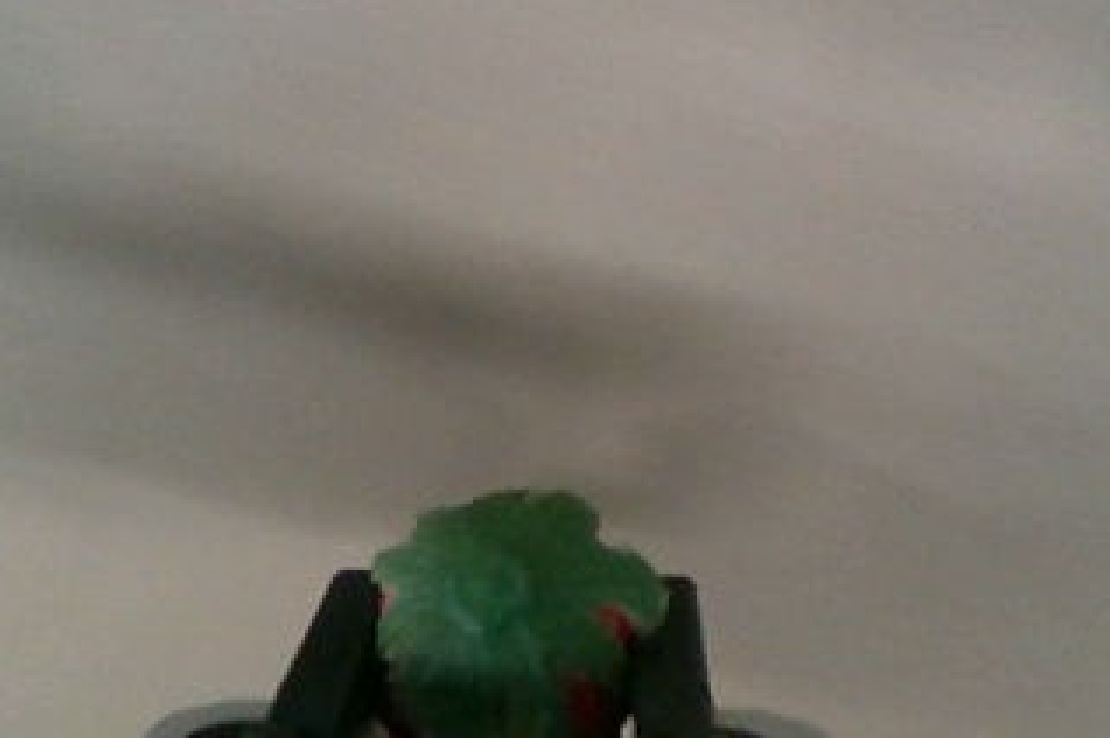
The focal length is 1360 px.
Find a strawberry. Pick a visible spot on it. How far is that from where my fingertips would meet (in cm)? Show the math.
Where the fingertips would meet: pixel (510, 705), depth ≈ 16.4 cm
Strawberry: pixel (509, 631), depth ≈ 13.6 cm
Ahead = object depth − fingertip depth = 13.6 − 16.4 = -2.8 cm
Right of the fingertips ≈ 0.2 cm
Down from the fingertips ≈ -1.8 cm
Distance = √(ahead² + right² + down²) = √((-2.8)² + 0.2² + (-1.8)²) = 3.3 cm
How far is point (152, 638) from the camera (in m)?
0.205
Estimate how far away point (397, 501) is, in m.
0.189
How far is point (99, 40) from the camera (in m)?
0.170
